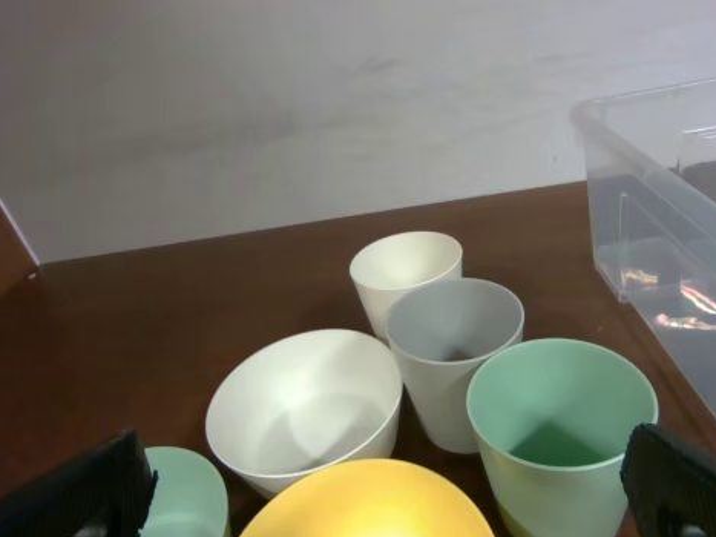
If a hook dragged the mint cup @ x=560, y=399 horizontally until it lined up with the picture's centre, would it move right or left?
A: left
B: right
Answer: A
Poking the mint cup @ x=560, y=399 so it moves toward the image's vertical centre line: left or right side?
A: right
B: left
Answer: A
